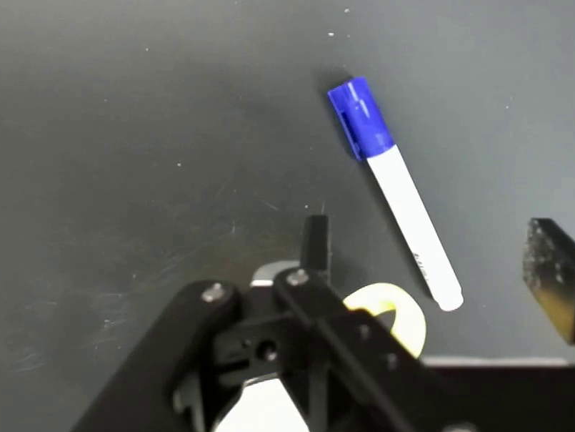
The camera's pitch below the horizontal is 73°.
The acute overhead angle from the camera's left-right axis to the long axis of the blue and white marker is 61°.
